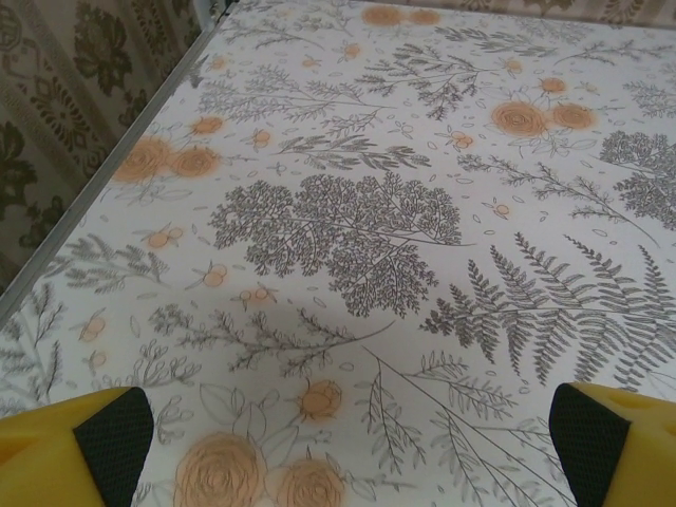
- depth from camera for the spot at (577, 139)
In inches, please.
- It's 11.7 inches away.
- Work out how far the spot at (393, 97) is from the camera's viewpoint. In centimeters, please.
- Somewhere near 32.8 centimeters.
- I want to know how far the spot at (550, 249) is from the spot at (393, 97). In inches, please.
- About 6.7 inches.
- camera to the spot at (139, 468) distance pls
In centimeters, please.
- Close to 9.0 centimeters.
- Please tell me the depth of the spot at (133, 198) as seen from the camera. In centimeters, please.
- Around 27.5 centimeters.
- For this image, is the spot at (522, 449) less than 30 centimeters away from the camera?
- Yes.
